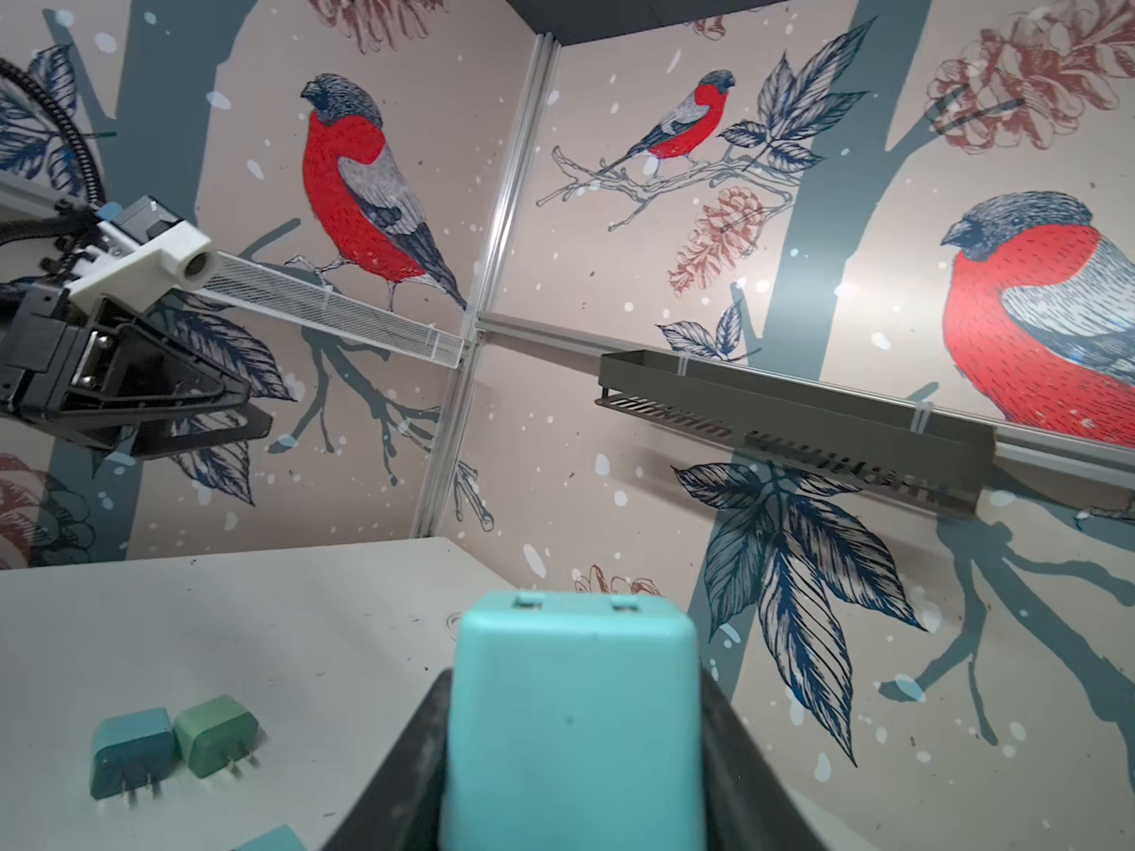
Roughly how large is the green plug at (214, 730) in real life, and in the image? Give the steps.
Physical span ≈ 5.0 cm
Edges: (202, 703), (231, 764)
Span in the image = √((231 - 202)² + (764 - 703)²) = 68 px
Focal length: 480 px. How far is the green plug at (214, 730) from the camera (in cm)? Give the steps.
Depth = focal length · physical span / span in the image = 480 · 5.0 / 68 = 35.3 cm
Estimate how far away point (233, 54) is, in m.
0.615
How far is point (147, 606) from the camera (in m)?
0.513
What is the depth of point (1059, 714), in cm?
45.1
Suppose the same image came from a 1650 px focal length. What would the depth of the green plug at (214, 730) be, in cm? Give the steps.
Depth = focal length · physical span / span in the image = 1650 · 5.0 / 68 = 121.3 cm
